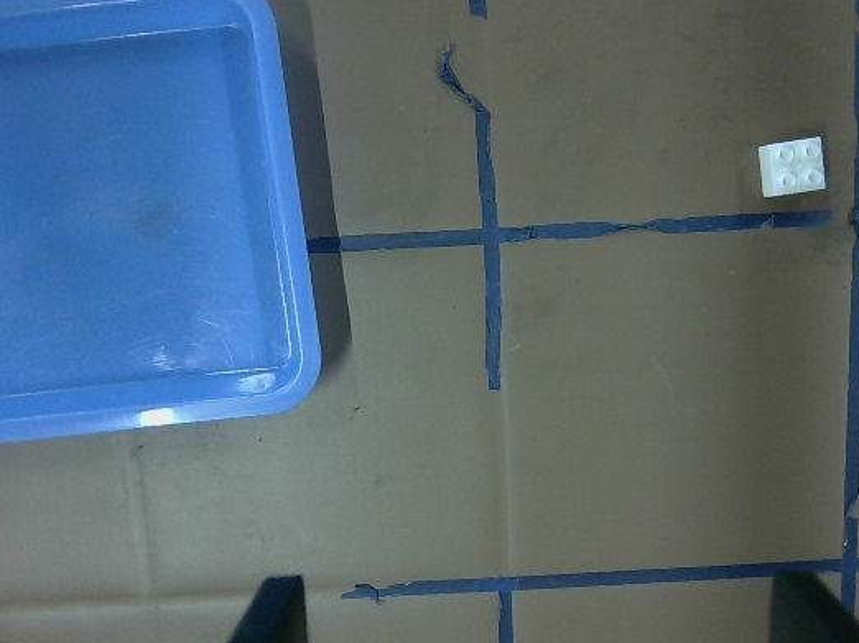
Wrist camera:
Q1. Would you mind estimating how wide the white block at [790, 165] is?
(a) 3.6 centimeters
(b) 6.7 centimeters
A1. a

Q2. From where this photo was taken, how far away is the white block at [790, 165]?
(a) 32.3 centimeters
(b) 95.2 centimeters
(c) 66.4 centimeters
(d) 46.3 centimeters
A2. d

